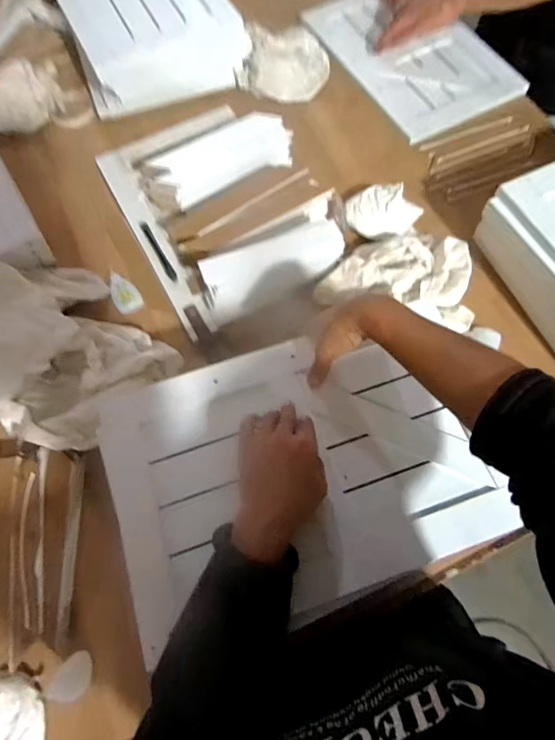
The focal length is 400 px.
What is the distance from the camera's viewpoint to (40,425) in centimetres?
52.3

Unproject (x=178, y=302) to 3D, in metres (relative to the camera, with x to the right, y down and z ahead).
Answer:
(-0.155, -0.106, 0.635)

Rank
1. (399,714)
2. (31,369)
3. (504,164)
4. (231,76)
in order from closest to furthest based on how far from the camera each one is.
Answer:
1. (399,714)
2. (31,369)
3. (504,164)
4. (231,76)

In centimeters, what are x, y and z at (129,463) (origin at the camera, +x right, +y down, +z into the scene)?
(-15.9, 10.0, 43.6)

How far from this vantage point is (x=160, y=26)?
0.717m

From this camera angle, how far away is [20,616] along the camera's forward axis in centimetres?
45.5

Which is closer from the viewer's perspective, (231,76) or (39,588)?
(39,588)

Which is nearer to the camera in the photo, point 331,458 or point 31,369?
point 331,458

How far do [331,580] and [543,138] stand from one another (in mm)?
858

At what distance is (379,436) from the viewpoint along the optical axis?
0.448 meters

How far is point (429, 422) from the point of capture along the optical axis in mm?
450

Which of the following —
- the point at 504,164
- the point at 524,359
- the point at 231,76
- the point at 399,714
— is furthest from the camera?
the point at 231,76

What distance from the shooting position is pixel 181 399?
463 mm

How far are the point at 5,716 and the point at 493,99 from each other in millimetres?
1173

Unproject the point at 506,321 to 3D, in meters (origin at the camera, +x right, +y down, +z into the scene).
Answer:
(0.354, -0.075, 0.628)

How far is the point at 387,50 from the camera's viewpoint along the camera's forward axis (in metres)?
0.818

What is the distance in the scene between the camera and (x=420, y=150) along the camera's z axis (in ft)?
2.459

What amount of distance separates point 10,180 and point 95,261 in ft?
0.781

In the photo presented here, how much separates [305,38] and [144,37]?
0.322 meters

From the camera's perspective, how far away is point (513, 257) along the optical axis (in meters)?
0.627

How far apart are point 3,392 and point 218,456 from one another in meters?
0.330

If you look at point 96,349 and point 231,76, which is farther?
point 231,76

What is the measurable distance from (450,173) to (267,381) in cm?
54.6
